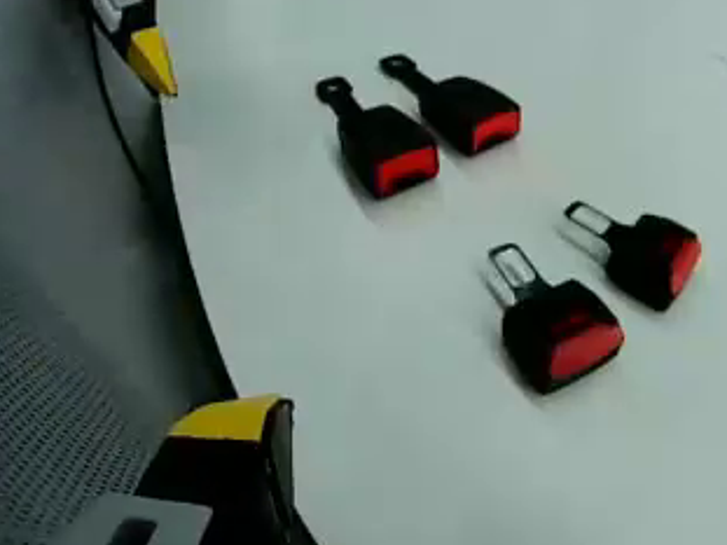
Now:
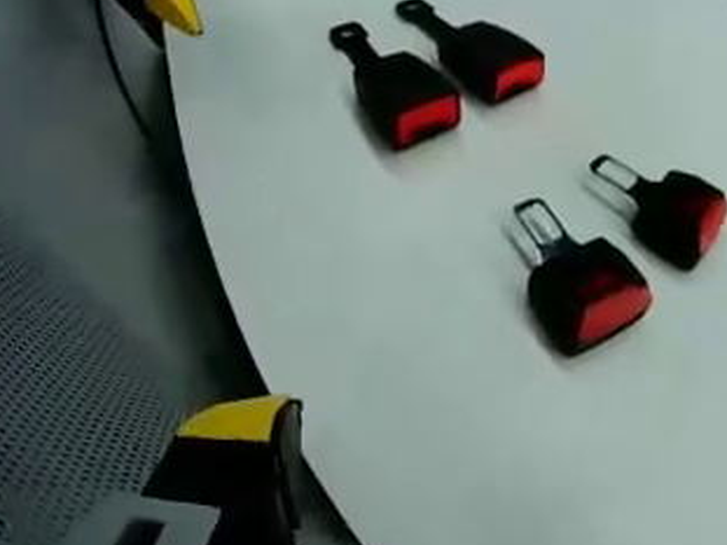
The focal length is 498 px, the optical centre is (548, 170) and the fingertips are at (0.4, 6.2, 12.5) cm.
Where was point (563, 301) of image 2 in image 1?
[535, 341]
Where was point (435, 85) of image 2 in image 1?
[415, 137]
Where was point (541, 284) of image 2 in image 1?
[514, 324]
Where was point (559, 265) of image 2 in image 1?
[532, 306]
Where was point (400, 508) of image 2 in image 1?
[377, 539]
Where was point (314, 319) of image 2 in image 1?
[297, 357]
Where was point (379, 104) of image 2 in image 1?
[362, 154]
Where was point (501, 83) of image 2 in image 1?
[478, 134]
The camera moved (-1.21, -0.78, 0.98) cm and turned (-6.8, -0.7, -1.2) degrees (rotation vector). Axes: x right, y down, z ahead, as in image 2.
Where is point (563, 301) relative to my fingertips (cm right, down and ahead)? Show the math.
In image 1: (535, 341)
Lens distortion: too large to triangulate
Estimated depth ≈ 23.3 cm
Right of the camera ≈ 0.7 cm
Down from the camera ≈ 6.3 cm
From the fingertips = (right, down, depth) - fingertips = (0.7, 6.3, 23.3) - (0.4, 6.2, 12.5) = (0.3, 0.1, 10.8) cm
If I closed now, would that point be between the fingertips? no
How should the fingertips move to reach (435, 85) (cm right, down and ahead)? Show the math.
In image 1: (415, 137)
Lens distortion: too large to triangulate
Estimated depth ≈ 31.3 cm
Right of the camera ≈ -7.3 cm
Down from the camera ≈ -5.5 cm
From the fingertips = (right, down, depth) - fingertips = (-7.3, -5.5, 31.3) - (0.4, 6.2, 12.5) = (-7.7, -11.7, 18.8) cm
If I closed now, would that point be between the fingertips? no
